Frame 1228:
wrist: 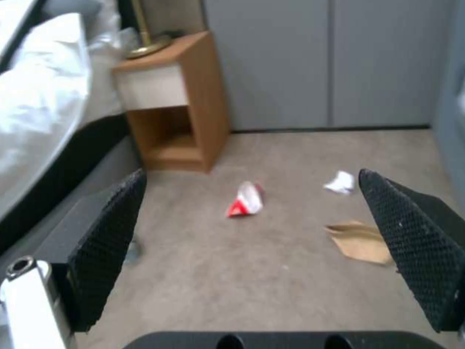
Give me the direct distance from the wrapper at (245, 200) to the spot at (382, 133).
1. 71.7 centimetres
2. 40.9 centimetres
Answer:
1
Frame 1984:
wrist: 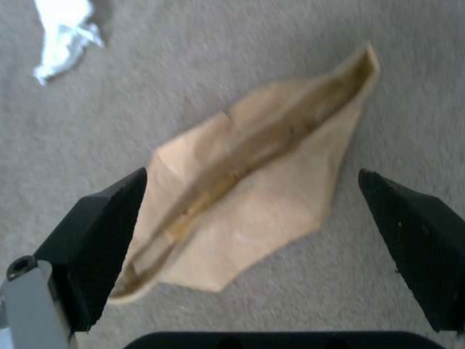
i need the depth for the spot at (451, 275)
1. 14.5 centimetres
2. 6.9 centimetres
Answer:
2
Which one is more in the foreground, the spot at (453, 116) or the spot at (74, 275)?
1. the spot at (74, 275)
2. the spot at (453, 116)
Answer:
1
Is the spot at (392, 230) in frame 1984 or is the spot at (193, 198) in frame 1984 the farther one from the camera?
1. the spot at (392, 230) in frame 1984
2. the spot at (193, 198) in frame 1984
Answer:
2
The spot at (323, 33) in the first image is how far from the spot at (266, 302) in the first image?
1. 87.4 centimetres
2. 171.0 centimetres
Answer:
1
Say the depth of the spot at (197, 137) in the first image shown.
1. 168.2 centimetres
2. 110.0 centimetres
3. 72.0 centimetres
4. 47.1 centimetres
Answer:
2
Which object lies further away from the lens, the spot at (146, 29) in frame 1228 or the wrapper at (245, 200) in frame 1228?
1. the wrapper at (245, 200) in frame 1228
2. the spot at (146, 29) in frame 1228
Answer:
2
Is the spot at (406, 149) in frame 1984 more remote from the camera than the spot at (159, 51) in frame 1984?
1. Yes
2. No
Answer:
2
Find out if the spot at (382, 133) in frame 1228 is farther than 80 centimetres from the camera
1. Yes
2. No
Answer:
1
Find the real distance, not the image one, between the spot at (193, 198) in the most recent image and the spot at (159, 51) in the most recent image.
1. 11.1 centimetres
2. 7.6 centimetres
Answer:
1
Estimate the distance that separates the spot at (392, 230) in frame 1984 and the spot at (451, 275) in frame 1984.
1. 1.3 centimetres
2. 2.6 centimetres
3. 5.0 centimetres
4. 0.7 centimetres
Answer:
2
